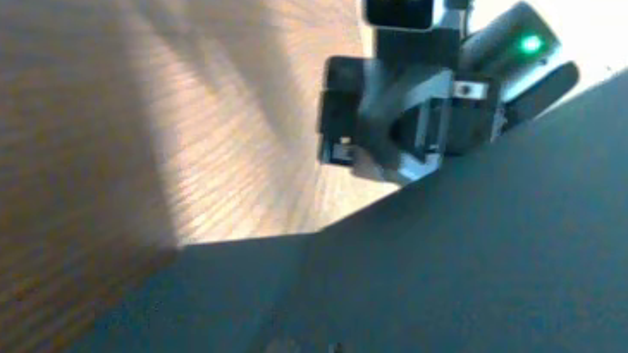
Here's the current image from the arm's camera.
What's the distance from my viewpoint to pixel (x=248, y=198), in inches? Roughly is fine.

17

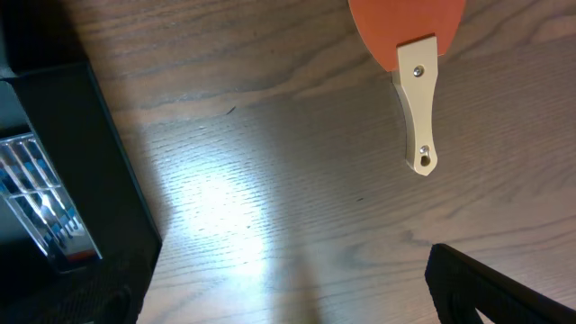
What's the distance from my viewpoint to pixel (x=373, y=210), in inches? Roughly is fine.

13

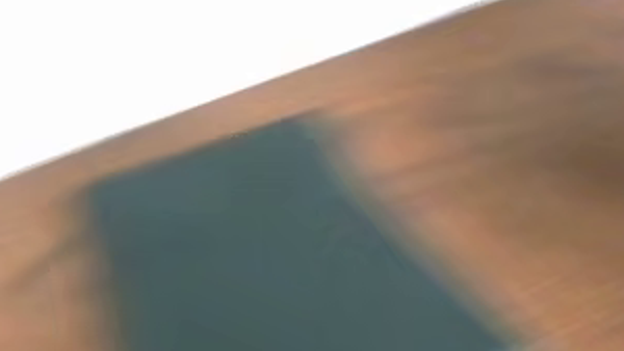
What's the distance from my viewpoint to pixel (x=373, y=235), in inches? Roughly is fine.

17

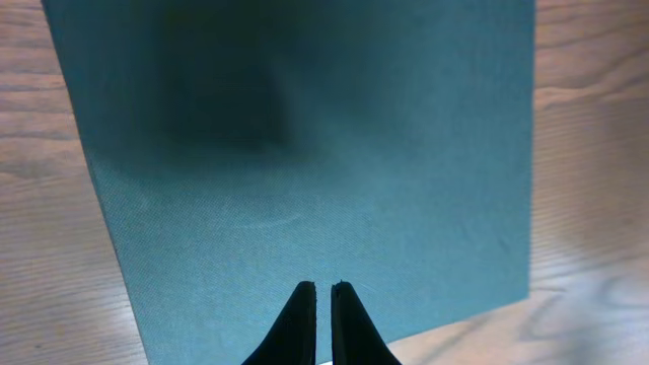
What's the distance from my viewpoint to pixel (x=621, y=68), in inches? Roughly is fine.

11

